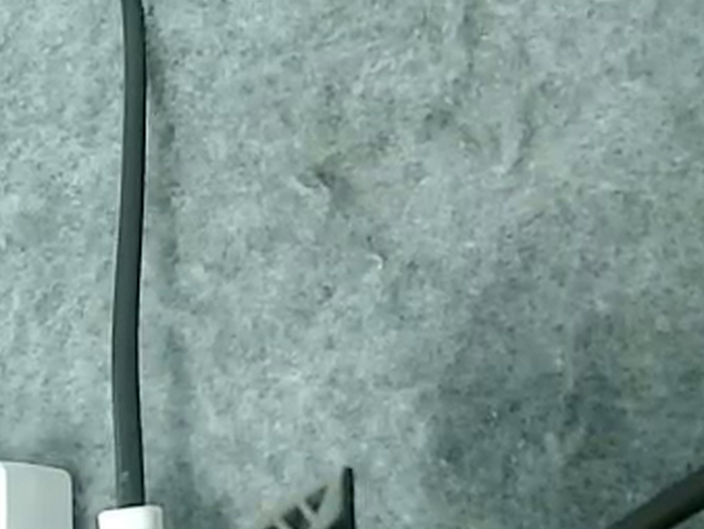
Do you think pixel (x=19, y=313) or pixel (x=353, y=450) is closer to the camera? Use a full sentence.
Measured from the camera, the closer of pixel (x=19, y=313) and pixel (x=353, y=450) is pixel (x=353, y=450).
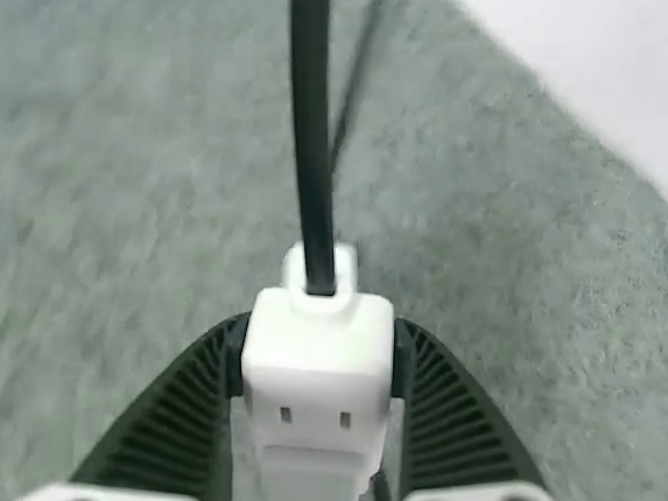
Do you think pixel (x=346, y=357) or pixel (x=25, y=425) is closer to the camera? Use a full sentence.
Measured from the camera, the closer of pixel (x=346, y=357) and pixel (x=25, y=425) is pixel (x=346, y=357).
